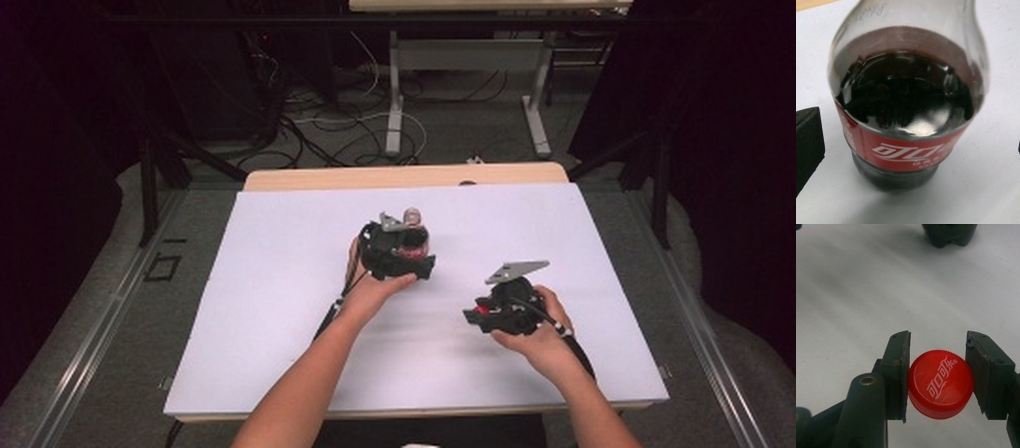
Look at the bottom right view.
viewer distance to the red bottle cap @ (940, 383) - 8.3 cm
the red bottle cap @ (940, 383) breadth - 2.7 cm
